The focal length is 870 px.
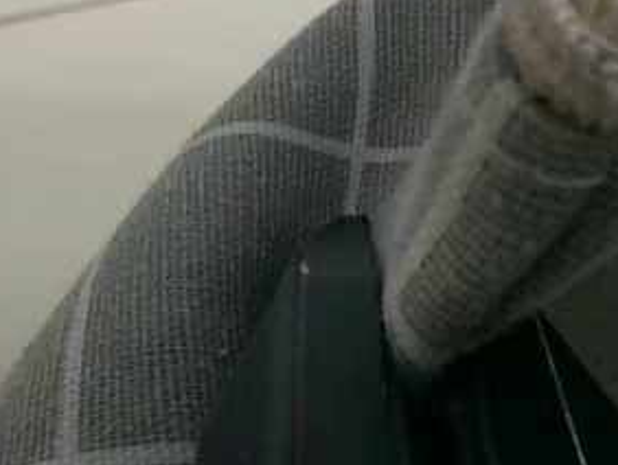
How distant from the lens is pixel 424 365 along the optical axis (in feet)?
0.222

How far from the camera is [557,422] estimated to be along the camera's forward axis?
0.062 meters

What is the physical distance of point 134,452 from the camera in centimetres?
8.2

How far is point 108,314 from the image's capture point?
9.4 centimetres

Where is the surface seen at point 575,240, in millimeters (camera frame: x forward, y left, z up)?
(62, -19, -1)

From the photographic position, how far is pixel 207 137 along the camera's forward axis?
10.8 centimetres

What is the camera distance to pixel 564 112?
5.6cm

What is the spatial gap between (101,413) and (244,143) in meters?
0.036

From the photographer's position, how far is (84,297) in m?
0.098

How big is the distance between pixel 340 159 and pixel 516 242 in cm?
4.3

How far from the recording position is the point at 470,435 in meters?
0.062

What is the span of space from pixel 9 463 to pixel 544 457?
0.053 meters

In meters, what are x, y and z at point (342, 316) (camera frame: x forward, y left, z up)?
(0.068, -0.003, -0.007)

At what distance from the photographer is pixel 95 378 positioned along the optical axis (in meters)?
0.089

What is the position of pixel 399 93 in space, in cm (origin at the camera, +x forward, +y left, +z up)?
(10.4, -1.1, 1.7)
